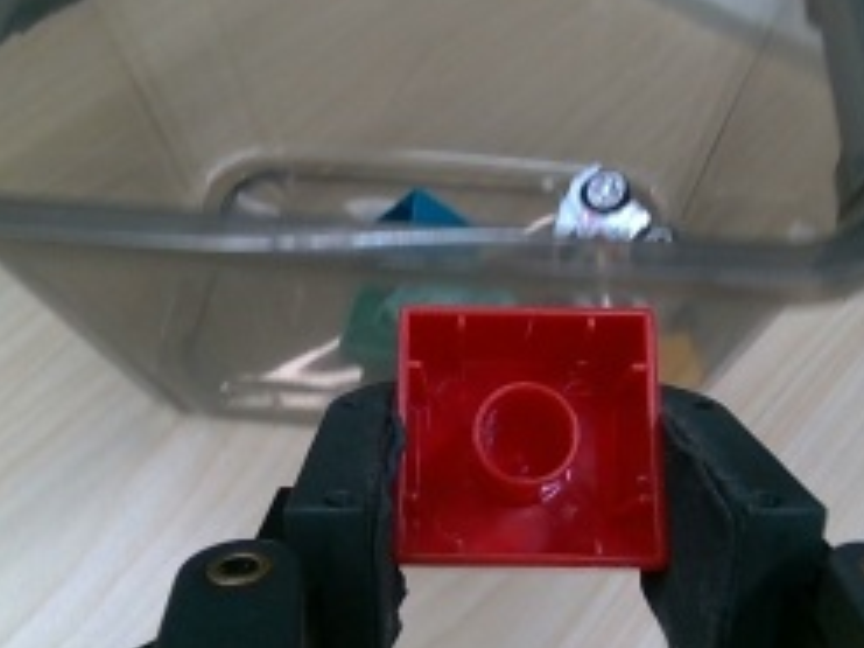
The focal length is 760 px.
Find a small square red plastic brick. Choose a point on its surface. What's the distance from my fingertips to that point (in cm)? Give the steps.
Where the fingertips would meet: pixel (518, 460), depth ≈ 11.4 cm
Small square red plastic brick: pixel (477, 506), depth ≈ 9.8 cm
Ahead = object depth - fingertip depth = 9.8 - 11.4 = -1.6 cm
Right of the fingertips ≈ -0.7 cm
Down from the fingertips ≈ 0.5 cm
Total distance = √(ahead² + right² + down²) = √((-1.6)² + (-0.7)² + 0.5²) = 1.8 cm
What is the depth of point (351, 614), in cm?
7.7
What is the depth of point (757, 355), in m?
0.282
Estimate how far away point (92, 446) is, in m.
0.270
